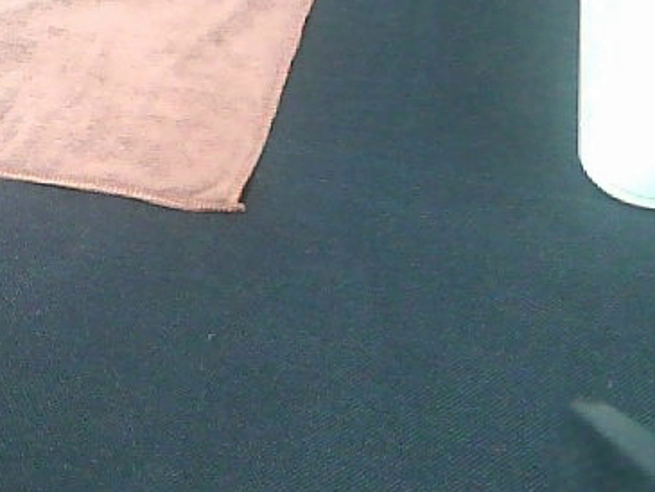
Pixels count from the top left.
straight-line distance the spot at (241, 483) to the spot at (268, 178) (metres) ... 0.165
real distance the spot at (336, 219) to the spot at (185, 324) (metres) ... 0.095
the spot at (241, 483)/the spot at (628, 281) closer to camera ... spot at (241, 483)
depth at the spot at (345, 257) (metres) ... 0.434
